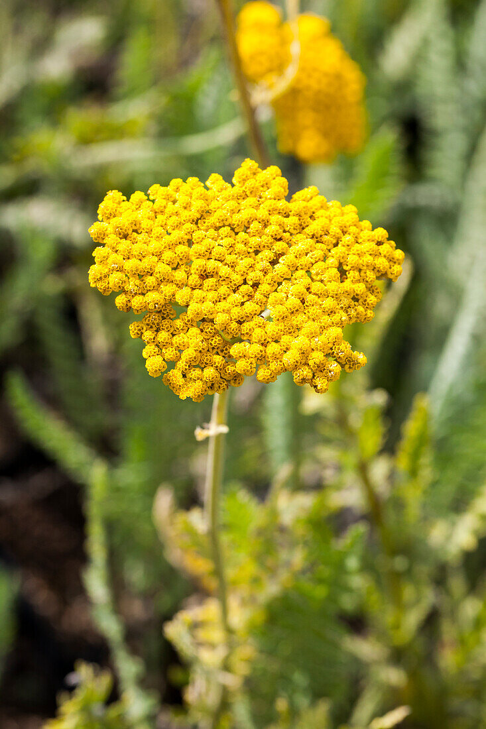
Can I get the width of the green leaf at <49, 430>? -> ~1.5 cm
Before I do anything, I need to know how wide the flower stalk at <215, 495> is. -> ~0.4 cm
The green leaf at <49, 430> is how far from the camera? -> ~39.4 cm
